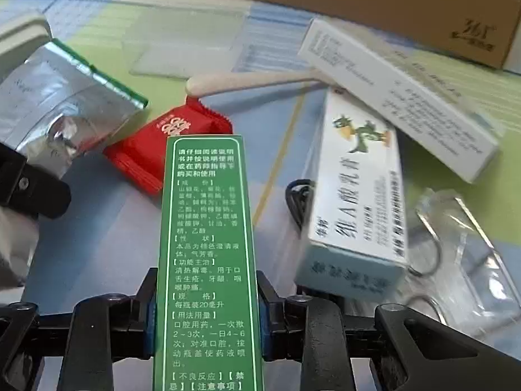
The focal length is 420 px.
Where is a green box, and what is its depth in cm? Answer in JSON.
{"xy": [207, 351], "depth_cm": 9.7}
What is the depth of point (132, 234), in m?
0.213
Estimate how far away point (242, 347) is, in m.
0.097
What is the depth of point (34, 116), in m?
0.195
